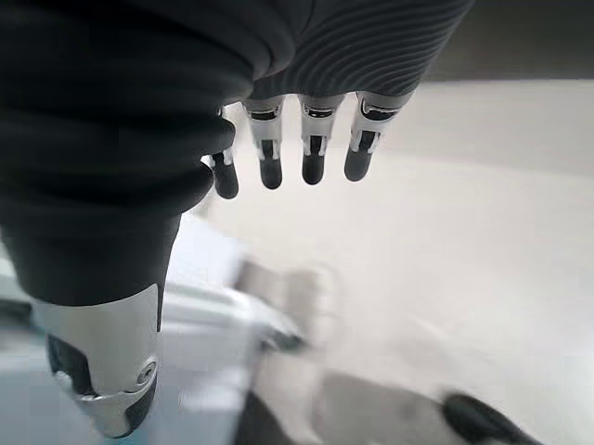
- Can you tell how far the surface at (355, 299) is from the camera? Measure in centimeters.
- About 62.9 cm
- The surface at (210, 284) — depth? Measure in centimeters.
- About 61.0 cm
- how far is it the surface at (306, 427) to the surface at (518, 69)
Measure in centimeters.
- About 86.7 cm
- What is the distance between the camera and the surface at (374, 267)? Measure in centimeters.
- About 62.7 cm
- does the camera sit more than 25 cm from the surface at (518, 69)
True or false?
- True
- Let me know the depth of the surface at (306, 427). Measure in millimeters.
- About 610 mm
